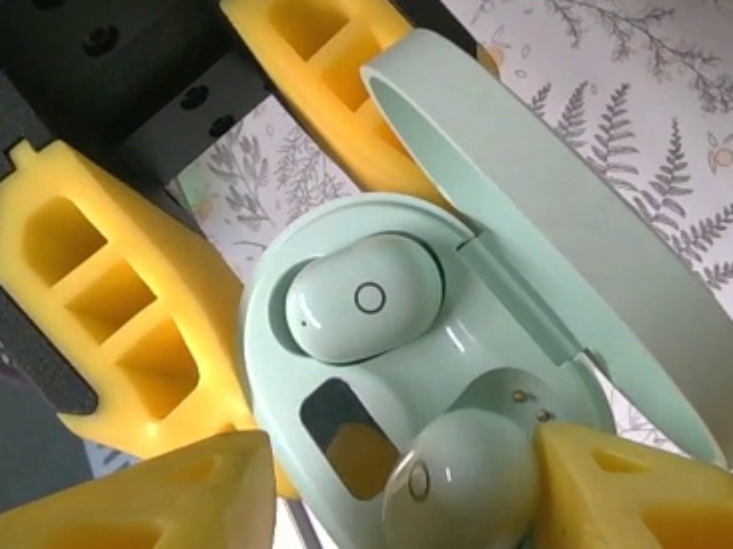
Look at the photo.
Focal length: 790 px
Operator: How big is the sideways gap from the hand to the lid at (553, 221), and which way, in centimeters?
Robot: 1.3 cm right
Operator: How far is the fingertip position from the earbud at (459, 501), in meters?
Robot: 0.011 m
